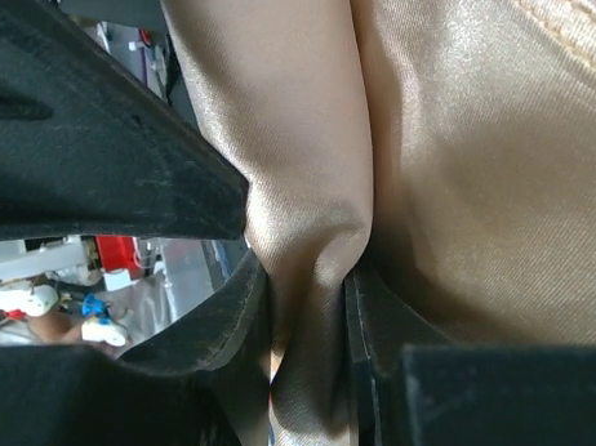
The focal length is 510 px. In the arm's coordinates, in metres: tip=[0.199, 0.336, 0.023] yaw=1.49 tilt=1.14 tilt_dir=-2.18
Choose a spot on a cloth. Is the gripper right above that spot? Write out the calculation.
Cloth: pixel (428, 79)
Going straight down, the gripper lands at: (352, 244)
Gap right in the image ≈ 0.035 m
Gap up in the image ≈ 0.055 m
Image right, in the arm's axes = (cos(yaw), sin(yaw)) = (cos(1.49), sin(1.49)) = (0.081, 0.997)
Image up, in the arm's axes = (-sin(yaw), cos(yaw)) = (-0.997, 0.081)
Move = gap right × image right + gap up × image up = 0.035 × (0.081, 0.997) + 0.055 × (-0.997, 0.081) = (-0.052, 0.039) m
Target = tip + move = (0.199, 0.336) + (-0.052, 0.039) = (0.147, 0.375) m
Length of the move = √((-0.052)² + 0.039²) = 0.065 m
Lined up (within 0.02 m)? 0.065 ≥ 0.02, so no
